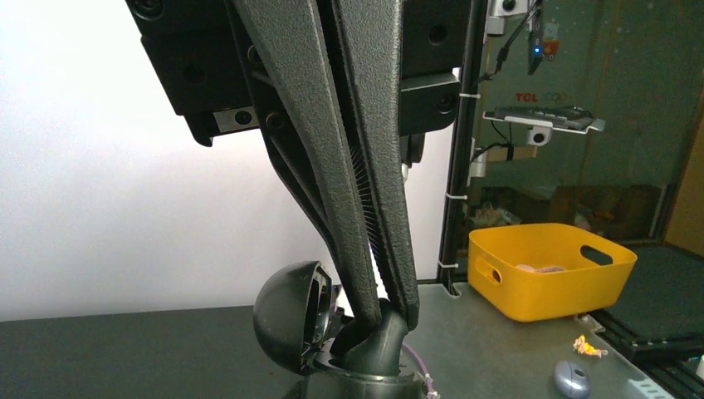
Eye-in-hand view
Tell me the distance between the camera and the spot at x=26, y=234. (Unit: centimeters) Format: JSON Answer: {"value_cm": 66.2}
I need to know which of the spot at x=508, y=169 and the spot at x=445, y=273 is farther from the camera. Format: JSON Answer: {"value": "spot at x=508, y=169"}
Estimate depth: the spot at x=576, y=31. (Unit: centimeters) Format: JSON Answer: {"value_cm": 258.7}
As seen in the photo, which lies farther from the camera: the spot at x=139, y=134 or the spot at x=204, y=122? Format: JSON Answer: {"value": "spot at x=139, y=134"}
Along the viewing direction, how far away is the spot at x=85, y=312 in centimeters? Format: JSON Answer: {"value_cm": 72.6}
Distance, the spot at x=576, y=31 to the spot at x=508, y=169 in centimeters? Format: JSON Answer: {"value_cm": 108.4}
